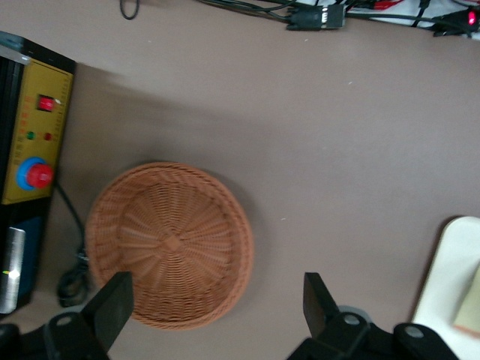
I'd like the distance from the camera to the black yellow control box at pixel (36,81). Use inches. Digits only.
17.4
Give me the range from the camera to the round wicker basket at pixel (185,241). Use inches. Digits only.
20.7
